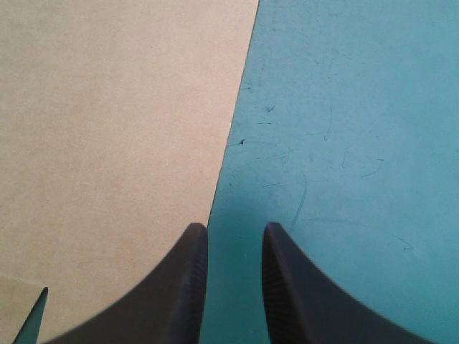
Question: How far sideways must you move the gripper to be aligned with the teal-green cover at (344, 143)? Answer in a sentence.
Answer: Taken left-right from the claw, the teal-green cover at (344, 143) is located 0.085 m right.

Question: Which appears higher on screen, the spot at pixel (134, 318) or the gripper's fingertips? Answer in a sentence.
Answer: In the image, the gripper's fingertips appear higher than the spot at pixel (134, 318).

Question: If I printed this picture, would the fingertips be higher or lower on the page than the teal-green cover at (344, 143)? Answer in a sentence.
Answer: In the picture, the fingertips appear lower than the teal-green cover at (344, 143).

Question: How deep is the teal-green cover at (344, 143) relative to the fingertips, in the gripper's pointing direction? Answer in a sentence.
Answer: The axial distance from the jaws to the teal-green cover at (344, 143) is 0.151 m.

